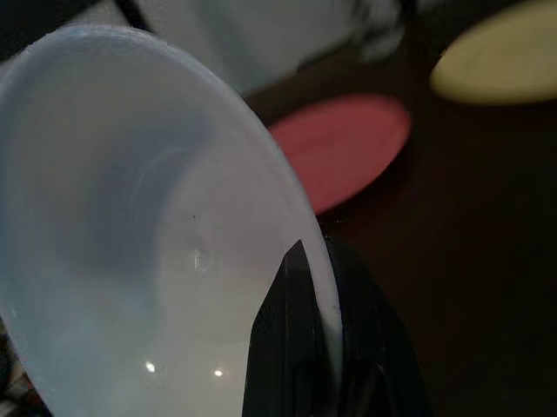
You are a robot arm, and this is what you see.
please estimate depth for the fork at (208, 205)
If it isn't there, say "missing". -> missing
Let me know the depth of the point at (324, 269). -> The camera sees the point at (324, 269) at a depth of 2.7in.
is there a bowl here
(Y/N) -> Y
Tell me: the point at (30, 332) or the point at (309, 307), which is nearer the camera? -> Of the point at (30, 332) and the point at (309, 307), the camera is closer to the point at (309, 307).
